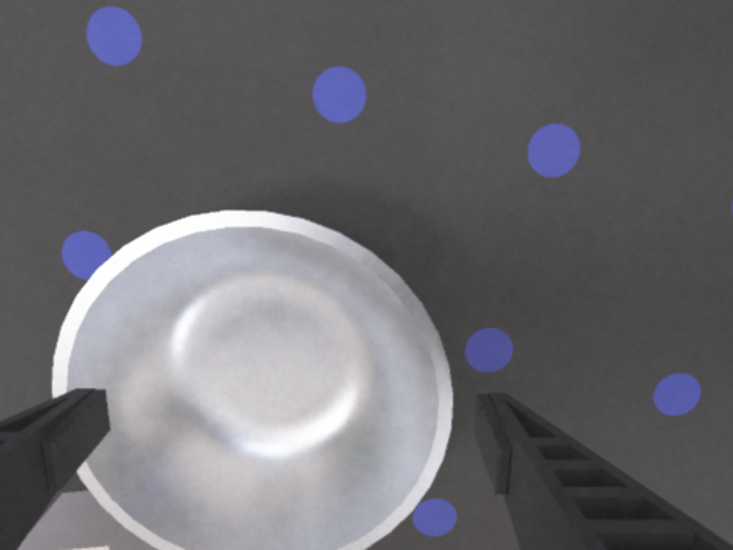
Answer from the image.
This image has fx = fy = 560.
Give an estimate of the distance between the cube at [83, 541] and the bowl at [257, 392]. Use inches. about 2.1 in
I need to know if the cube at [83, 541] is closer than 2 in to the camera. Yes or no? no
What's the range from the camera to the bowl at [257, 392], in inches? about 5.8 in
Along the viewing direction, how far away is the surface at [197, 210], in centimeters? about 13.9 cm
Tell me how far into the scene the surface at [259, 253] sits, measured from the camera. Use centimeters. about 13.1 cm
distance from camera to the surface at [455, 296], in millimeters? about 145 mm
